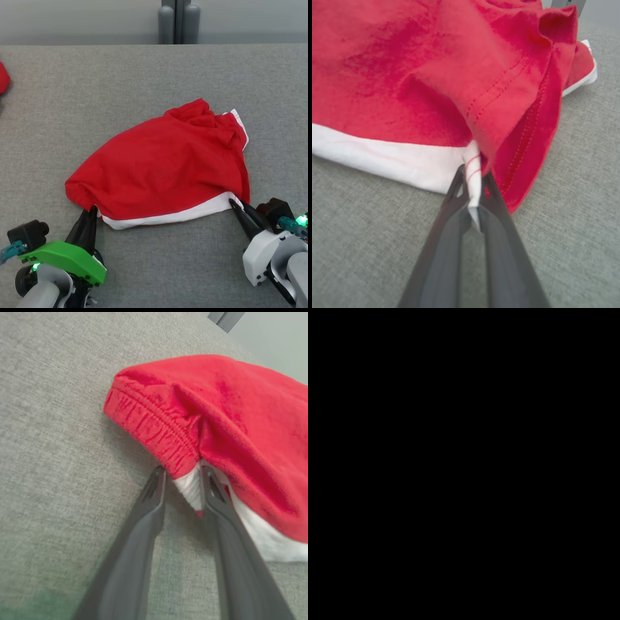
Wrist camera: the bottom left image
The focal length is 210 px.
Q1. What length does the red waistband at x=148, y=424 have? In mm, please. Format: JSON
A1. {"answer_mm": 56}

Q2. how far away is the red waistband at x=148, y=424 from the camera in this shot
In mm, please. Format: JSON
A2. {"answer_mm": 101}

Q3. is the red waistband at x=148, y=424 thinner than 50 mm across
Format: JSON
A3. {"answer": true}

